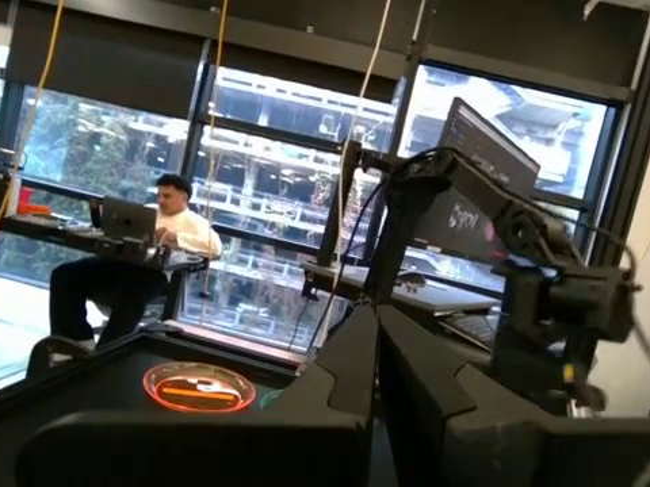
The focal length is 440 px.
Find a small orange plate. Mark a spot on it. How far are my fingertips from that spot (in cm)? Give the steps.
Where the fingertips would meet: pixel (372, 324), depth ≈ 11.0 cm
Small orange plate: pixel (190, 386), depth ≈ 63.2 cm
Ahead = object depth − fingertip depth = 63.2 − 11.0 = 52.2 cm
Right of the fingertips ≈ -21.5 cm
Down from the fingertips ≈ 18.1 cm
Total distance = √(ahead² + right² + down²) = √(52.2² + (-21.5)² + 18.1²) = 59.3 cm
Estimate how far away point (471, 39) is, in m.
2.91
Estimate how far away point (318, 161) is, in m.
3.05
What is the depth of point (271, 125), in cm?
300.9
